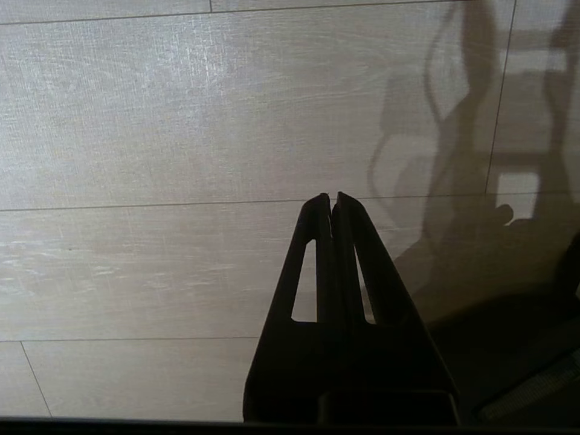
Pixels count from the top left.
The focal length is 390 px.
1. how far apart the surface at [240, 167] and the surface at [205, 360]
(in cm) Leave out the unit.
29.0
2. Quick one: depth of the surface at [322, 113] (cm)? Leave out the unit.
41.1
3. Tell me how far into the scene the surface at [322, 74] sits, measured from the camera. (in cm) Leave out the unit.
39.6
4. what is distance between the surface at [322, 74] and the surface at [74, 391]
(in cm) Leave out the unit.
57.6
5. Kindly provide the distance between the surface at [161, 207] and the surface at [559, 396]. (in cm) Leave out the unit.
41.4
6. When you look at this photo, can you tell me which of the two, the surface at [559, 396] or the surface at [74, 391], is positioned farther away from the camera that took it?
surface at [74, 391]
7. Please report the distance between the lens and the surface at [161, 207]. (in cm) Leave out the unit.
46.2
